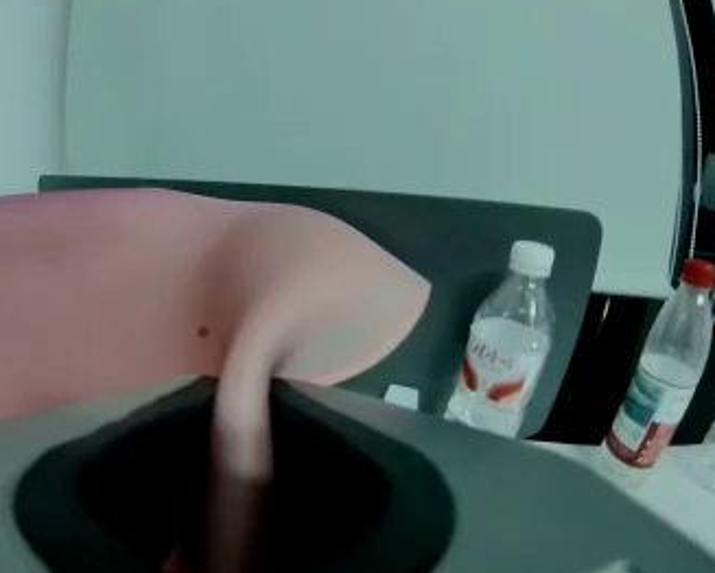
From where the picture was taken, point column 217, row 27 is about 43.2 cm away.
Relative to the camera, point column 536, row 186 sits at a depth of 46.8 cm.
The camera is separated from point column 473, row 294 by 32.1 cm.
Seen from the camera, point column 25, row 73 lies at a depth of 40.0 cm.
